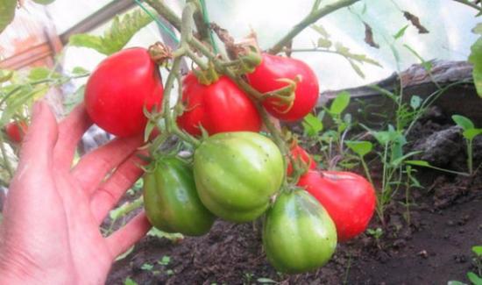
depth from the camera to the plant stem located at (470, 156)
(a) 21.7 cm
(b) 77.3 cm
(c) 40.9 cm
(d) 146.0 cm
b
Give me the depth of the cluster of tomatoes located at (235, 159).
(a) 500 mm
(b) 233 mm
a
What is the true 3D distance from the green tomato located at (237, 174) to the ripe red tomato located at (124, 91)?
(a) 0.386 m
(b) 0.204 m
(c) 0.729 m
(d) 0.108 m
d
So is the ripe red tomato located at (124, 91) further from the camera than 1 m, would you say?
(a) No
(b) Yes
a
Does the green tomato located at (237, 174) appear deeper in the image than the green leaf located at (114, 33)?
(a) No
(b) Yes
a
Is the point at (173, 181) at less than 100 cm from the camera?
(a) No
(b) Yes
b
